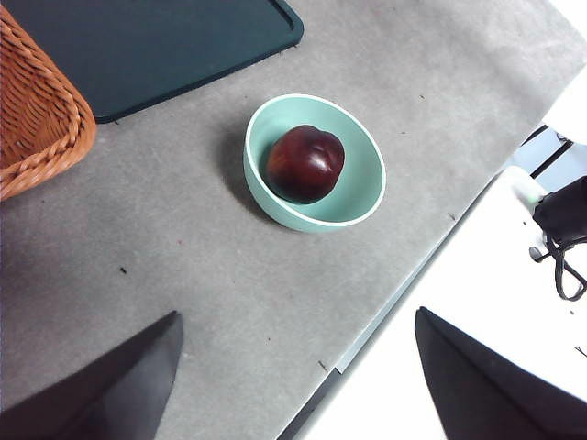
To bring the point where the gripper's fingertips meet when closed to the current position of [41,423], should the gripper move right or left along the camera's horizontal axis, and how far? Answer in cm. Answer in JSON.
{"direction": "left", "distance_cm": 4.5}

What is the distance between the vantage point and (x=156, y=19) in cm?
38.6

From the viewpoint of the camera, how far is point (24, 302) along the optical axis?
25.5 centimetres

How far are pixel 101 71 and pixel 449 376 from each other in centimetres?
34.8

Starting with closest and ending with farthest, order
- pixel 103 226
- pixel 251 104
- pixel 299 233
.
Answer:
pixel 103 226 < pixel 299 233 < pixel 251 104

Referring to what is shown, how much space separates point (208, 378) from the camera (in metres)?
0.28

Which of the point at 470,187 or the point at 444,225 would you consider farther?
the point at 470,187

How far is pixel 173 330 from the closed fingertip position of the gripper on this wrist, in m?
0.04

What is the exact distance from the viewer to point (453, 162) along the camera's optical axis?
0.48 m

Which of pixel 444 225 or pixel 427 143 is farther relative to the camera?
pixel 427 143

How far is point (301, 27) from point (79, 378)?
1.474 feet

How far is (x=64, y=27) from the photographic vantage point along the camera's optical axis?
343mm

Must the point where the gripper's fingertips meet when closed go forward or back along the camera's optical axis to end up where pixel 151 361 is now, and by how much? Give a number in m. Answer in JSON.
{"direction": "back", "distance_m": 0.023}

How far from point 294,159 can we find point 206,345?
14.9 centimetres

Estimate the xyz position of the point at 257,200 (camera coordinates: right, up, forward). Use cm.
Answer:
(-3.4, 1.6, 32.9)

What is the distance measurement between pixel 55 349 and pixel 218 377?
101 millimetres

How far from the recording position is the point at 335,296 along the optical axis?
344 millimetres

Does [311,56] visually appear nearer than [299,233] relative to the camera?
No

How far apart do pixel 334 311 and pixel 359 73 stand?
282 millimetres

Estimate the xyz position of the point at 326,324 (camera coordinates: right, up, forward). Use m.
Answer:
(0.021, -0.082, 0.330)

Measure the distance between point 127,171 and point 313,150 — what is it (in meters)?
0.14

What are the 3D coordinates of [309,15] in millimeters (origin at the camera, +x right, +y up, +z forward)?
(10, 239, 485)

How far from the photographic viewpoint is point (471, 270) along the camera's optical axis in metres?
0.41

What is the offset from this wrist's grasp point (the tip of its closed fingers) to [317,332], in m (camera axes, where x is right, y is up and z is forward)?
(0.012, -0.057, 0.201)

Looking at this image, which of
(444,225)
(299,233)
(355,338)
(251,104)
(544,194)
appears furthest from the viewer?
(544,194)

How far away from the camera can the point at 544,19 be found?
2.454ft

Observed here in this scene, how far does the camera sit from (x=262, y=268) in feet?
1.08
